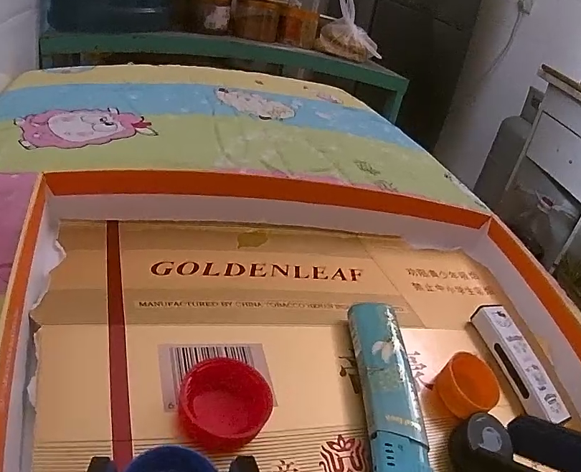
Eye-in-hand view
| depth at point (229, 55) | 34.3 inches. |
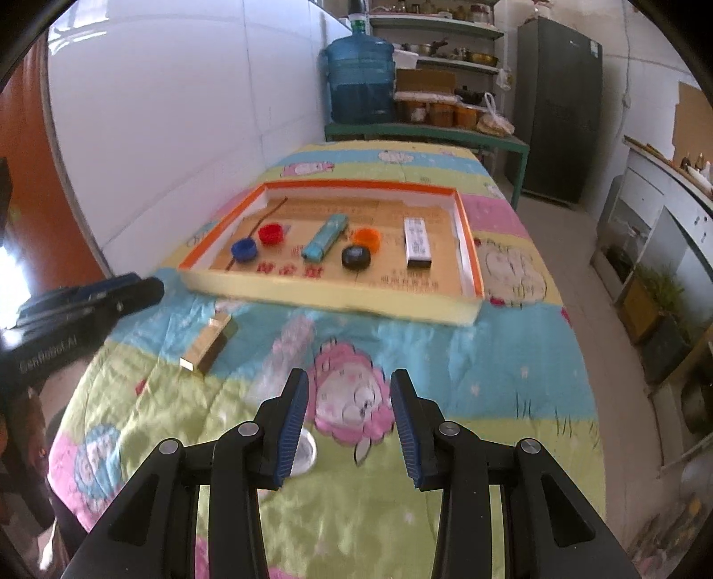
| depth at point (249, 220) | 14.0 inches. |
